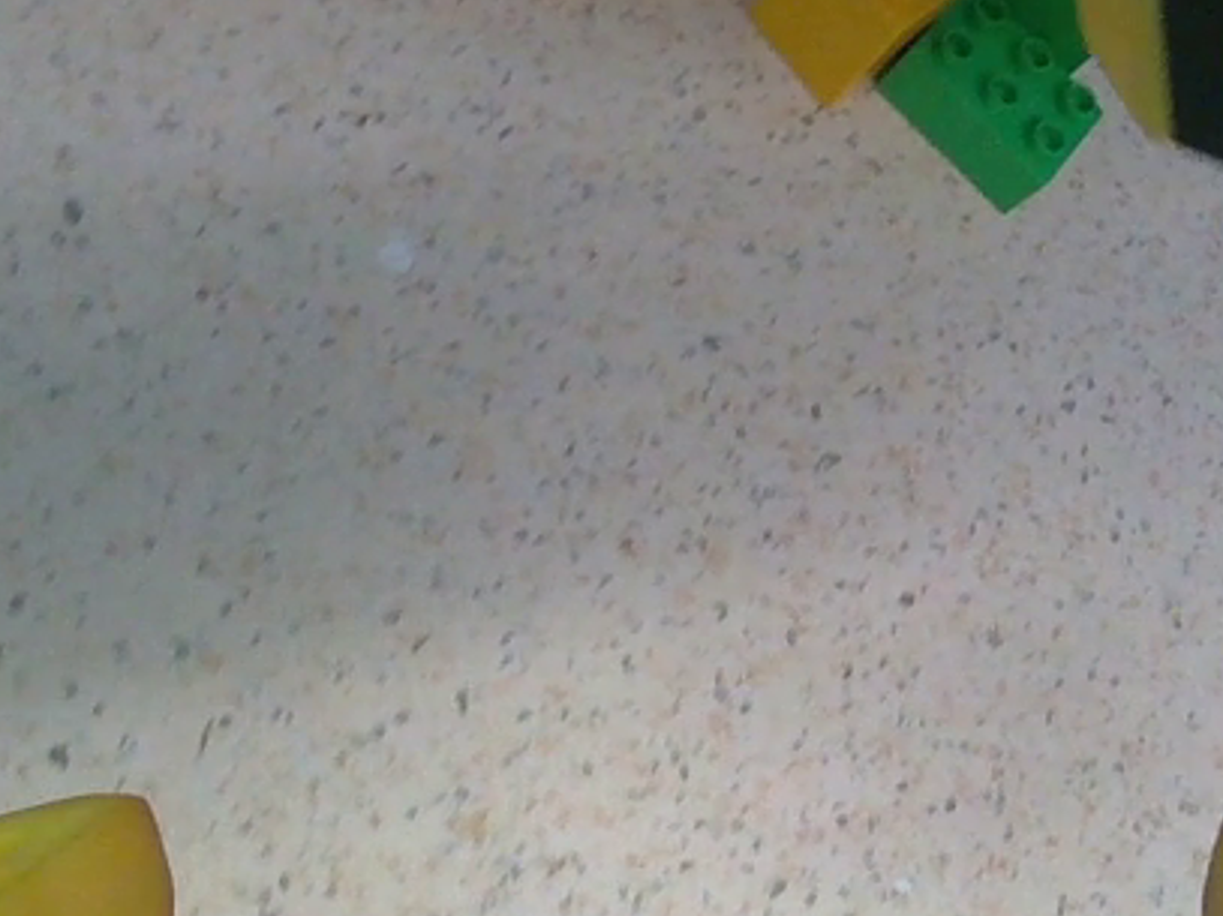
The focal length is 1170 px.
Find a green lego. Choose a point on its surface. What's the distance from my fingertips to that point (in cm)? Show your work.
Where the fingertips would meet: pixel (682, 866), depth ≈ 9.3 cm
Green lego: pixel (984, 85), depth ≈ 28.7 cm
Ahead = object depth - fingertip depth = 28.7 - 9.3 = 19.4 cm
Right of the fingertips ≈ 7.7 cm
Down from the fingertips ≈ -12.1 cm
Total distance = √(ahead² + right² + down²) = √(19.4² + 7.7² + (-12.1)²) = 24.1 cm
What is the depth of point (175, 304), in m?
0.23
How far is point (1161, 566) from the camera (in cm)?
29.6
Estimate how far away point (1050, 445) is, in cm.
29.4
